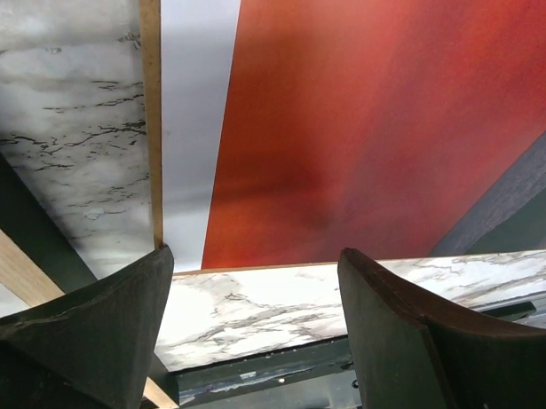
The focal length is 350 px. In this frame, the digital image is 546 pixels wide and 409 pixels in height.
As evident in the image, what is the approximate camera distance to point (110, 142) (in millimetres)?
104

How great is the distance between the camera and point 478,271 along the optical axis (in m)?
0.259

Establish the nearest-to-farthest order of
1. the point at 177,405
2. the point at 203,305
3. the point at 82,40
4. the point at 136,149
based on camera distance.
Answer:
the point at 82,40, the point at 136,149, the point at 203,305, the point at 177,405

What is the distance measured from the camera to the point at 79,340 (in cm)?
7.5

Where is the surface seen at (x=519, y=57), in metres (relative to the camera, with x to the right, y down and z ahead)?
(0.078, -0.047, 0.110)

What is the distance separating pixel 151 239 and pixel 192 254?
21 millimetres

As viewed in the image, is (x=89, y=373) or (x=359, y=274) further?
(x=359, y=274)

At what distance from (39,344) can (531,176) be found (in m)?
0.203

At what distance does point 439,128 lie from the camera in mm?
128

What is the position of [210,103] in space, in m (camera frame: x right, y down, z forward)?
(-0.018, -0.029, 0.100)

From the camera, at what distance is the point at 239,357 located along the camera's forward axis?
29.7 centimetres

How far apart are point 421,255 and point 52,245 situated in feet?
0.632

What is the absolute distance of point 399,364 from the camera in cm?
8.0

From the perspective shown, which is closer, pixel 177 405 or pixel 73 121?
pixel 73 121

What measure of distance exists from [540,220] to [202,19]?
0.745 feet

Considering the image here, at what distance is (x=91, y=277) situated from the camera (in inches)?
5.96

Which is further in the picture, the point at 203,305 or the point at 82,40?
the point at 203,305

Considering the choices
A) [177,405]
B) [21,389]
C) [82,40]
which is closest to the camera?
[21,389]

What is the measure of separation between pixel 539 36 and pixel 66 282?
177mm

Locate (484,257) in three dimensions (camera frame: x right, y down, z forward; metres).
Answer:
(0.148, 0.037, 0.240)

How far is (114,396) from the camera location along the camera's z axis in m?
0.091

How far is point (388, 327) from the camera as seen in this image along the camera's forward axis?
0.286 feet

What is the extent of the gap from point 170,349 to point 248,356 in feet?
0.295
